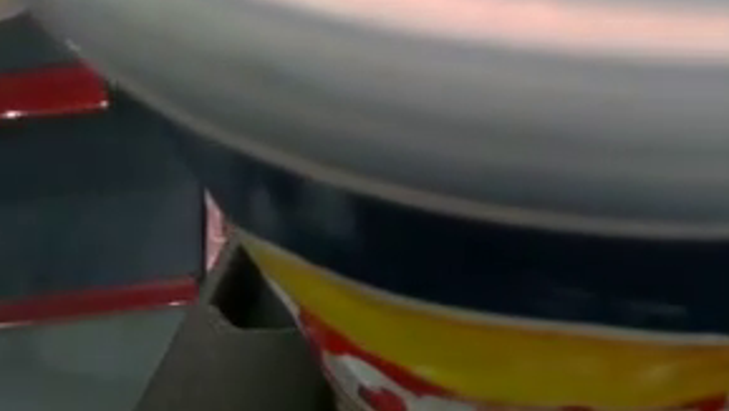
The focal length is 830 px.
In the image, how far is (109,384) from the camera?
107.2 cm

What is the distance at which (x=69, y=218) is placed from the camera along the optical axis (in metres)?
1.059

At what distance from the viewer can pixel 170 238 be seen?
1.042 meters

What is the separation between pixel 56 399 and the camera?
1.068 metres

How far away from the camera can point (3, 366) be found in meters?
1.079

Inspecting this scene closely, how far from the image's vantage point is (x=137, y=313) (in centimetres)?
109.5
